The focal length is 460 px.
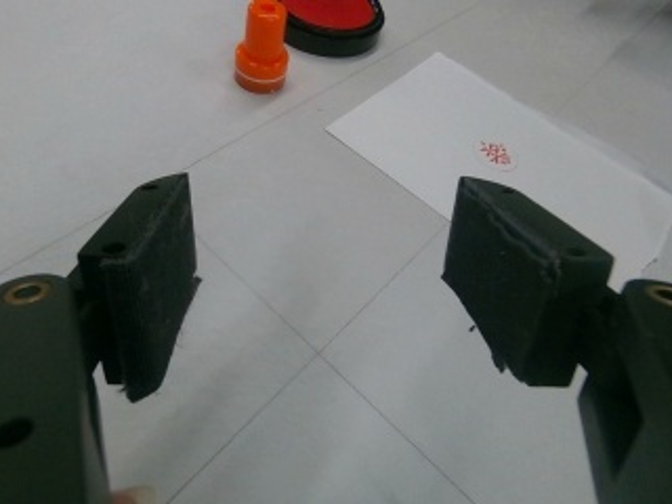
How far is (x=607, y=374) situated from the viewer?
0.244ft

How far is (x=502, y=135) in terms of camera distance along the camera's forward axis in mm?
245

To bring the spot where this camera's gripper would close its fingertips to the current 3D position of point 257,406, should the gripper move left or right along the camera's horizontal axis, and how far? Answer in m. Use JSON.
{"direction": "left", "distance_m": 0.018}

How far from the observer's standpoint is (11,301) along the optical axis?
0.217ft

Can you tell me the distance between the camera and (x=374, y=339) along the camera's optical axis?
0.160m

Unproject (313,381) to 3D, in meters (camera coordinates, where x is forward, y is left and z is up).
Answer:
(0.146, 0.007, -0.041)

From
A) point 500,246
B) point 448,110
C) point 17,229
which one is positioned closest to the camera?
point 500,246

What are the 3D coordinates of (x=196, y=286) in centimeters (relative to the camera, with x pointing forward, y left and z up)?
(15.3, 4.8, -1.2)

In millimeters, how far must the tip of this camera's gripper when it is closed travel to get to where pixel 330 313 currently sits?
60

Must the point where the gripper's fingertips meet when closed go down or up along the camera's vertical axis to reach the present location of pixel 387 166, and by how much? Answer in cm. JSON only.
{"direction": "up", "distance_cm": 3.4}

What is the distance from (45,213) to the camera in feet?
0.507

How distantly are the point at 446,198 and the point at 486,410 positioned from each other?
9.3cm

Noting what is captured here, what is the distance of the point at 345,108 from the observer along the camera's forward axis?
228 mm

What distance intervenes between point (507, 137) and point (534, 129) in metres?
0.021

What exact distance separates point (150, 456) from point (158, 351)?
0.057m

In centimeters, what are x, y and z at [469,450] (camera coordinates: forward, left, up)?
(14.7, -4.1, -6.2)

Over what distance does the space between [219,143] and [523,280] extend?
14.6cm

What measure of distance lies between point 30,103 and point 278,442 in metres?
0.171

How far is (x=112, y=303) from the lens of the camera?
0.073 meters

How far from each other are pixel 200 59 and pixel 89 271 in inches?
7.22

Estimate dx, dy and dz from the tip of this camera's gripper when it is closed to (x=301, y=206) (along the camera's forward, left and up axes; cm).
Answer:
(7.8, 0.9, 1.4)

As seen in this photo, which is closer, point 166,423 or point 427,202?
point 166,423

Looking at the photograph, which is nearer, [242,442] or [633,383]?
[633,383]

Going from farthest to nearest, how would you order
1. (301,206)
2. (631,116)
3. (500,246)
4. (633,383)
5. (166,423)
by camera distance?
1. (631,116)
2. (301,206)
3. (166,423)
4. (500,246)
5. (633,383)

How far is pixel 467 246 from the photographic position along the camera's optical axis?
0.108 metres

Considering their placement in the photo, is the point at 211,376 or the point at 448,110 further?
the point at 448,110

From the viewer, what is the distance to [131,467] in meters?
0.118
